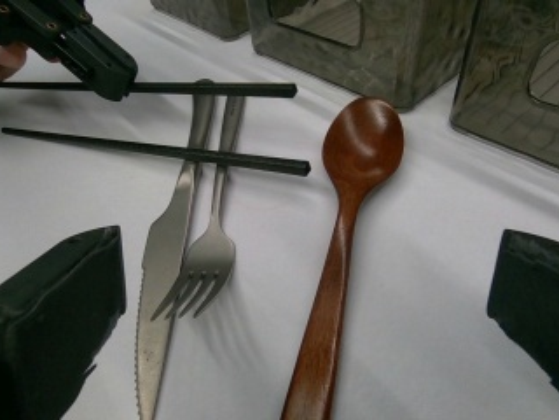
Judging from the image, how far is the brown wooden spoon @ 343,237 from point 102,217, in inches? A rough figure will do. My estimate is 5 inches.
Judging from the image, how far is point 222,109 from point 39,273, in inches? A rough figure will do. My estimate is 8 inches.
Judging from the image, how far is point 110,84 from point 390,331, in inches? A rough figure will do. My estimate is 8 inches.
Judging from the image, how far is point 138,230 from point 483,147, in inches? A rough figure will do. My estimate is 7 inches.
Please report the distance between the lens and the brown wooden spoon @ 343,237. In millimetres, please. Around 162 millimetres.
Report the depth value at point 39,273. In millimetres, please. About 63 millimetres.
